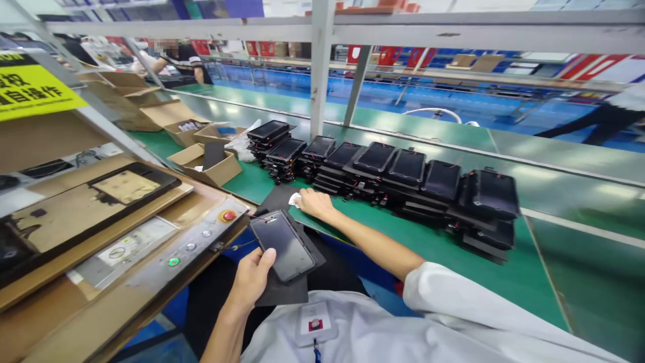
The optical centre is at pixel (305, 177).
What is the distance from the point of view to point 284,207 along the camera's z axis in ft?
1.789

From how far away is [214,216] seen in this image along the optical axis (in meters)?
0.445

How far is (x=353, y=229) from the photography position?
392mm

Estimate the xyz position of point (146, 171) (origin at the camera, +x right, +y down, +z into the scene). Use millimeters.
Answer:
(-467, -22, 463)

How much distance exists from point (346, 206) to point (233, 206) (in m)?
0.384

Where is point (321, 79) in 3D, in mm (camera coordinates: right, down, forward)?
(47, -381, 462)

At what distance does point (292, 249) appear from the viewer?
304 mm

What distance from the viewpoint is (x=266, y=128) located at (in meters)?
0.585

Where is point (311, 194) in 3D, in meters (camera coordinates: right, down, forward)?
(0.020, 0.071, 0.506)

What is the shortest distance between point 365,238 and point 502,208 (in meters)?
0.312

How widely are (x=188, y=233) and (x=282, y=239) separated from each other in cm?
27.2

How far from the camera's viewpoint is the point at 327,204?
18.57 inches

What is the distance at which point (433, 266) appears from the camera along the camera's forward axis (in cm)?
28.6

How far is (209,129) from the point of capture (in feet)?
2.537

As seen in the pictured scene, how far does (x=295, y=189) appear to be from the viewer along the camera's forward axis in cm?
63.1
